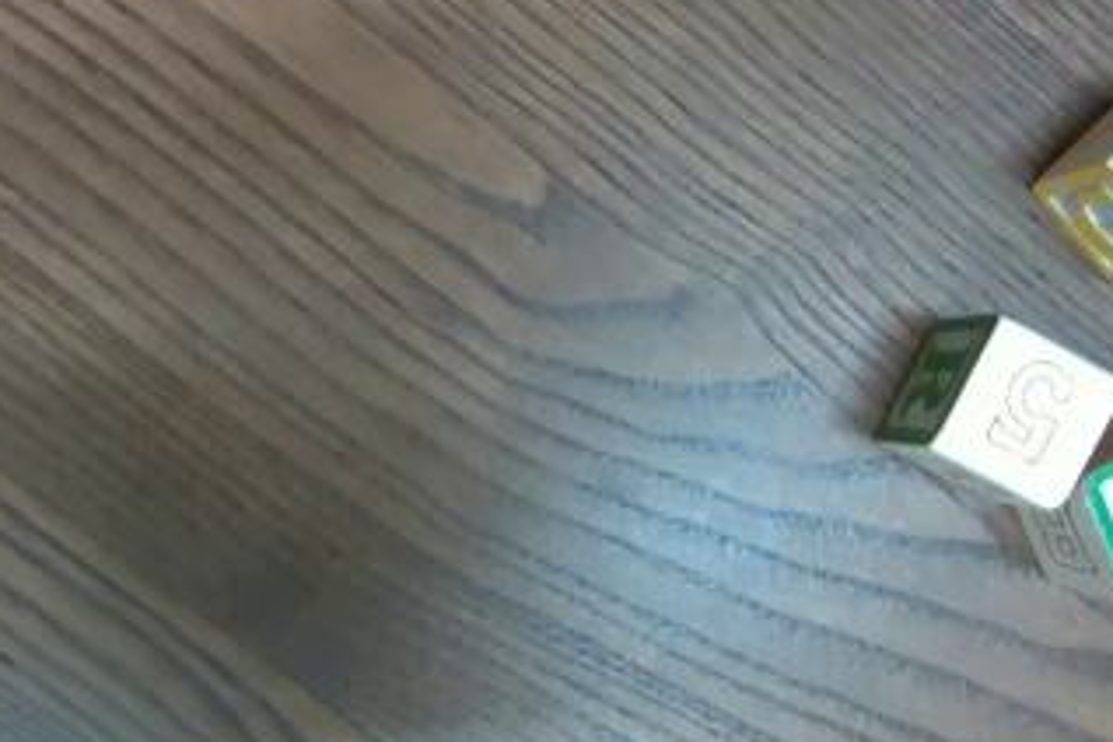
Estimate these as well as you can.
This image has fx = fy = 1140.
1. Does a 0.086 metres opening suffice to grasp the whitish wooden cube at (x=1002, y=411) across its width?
yep
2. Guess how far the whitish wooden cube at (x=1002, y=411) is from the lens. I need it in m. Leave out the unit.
0.225
